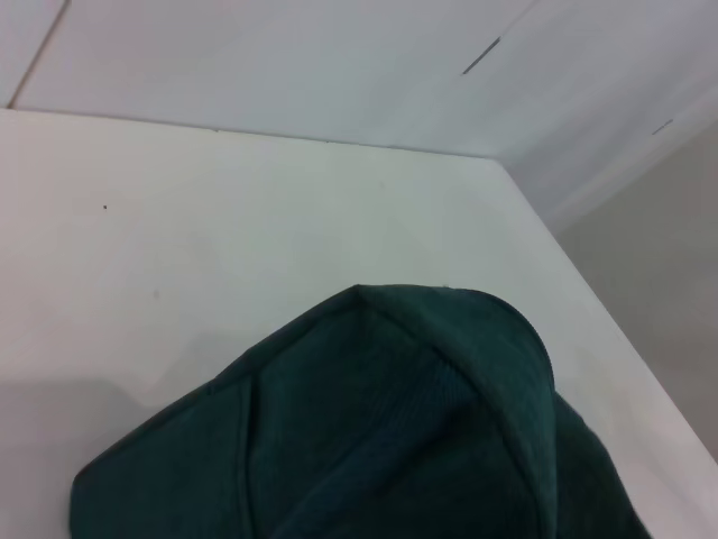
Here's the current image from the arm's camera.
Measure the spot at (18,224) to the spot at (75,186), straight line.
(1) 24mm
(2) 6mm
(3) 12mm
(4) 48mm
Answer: 4
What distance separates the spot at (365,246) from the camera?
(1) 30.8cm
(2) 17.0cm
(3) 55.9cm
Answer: 3
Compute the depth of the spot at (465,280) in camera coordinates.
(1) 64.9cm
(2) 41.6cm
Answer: 1
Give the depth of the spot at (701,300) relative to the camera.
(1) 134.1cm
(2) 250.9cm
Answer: 1
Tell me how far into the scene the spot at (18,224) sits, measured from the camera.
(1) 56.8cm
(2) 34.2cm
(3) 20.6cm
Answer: 2
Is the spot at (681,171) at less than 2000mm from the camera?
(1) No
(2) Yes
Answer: 2
